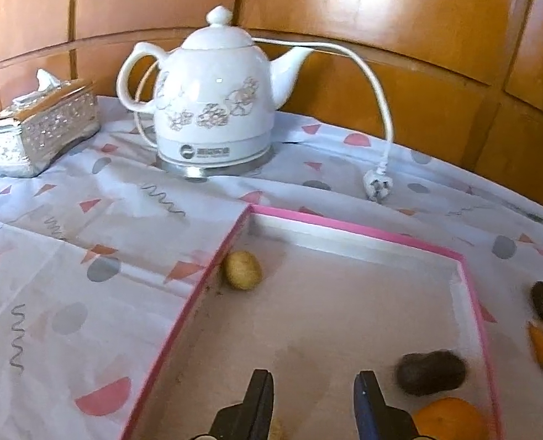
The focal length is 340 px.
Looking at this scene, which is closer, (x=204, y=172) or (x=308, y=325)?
(x=308, y=325)

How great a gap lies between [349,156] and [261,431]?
1.358 ft

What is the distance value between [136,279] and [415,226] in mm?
250

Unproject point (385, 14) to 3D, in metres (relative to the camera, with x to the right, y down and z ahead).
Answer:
(0.139, -0.288, 0.381)

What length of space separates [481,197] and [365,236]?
0.909 feet

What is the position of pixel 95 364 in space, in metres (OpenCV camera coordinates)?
(-0.114, 0.084, 0.179)

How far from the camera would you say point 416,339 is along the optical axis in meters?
0.208

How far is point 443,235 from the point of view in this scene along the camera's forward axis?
302 mm

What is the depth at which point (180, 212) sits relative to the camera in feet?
1.025

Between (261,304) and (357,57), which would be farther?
(357,57)

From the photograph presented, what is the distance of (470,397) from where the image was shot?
6.39 inches

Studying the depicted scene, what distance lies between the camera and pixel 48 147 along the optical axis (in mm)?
411

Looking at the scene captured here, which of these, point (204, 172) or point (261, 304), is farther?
point (204, 172)

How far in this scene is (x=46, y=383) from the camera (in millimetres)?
162

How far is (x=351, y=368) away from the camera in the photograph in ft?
0.615

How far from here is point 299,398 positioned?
0.169m

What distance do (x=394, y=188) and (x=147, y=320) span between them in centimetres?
32.0
